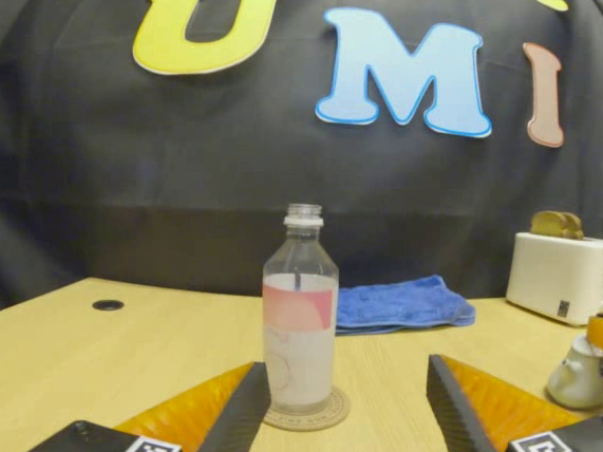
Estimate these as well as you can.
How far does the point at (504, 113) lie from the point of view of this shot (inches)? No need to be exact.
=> 24 inches.
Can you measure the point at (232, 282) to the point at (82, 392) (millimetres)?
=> 413 millimetres.
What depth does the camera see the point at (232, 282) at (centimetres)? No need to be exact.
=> 64 centimetres.
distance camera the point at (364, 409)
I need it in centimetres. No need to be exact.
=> 27 centimetres.
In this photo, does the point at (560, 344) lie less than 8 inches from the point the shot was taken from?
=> No.
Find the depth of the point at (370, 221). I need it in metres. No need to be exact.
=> 0.63 metres.
